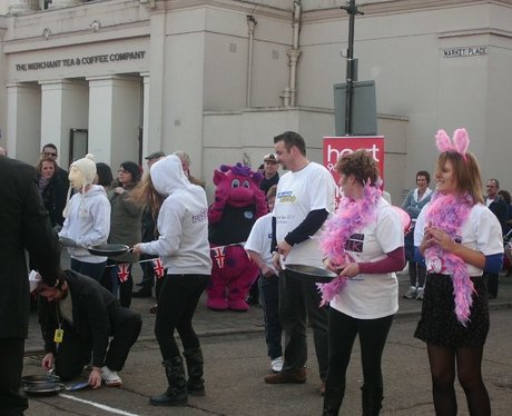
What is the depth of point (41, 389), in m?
6.79
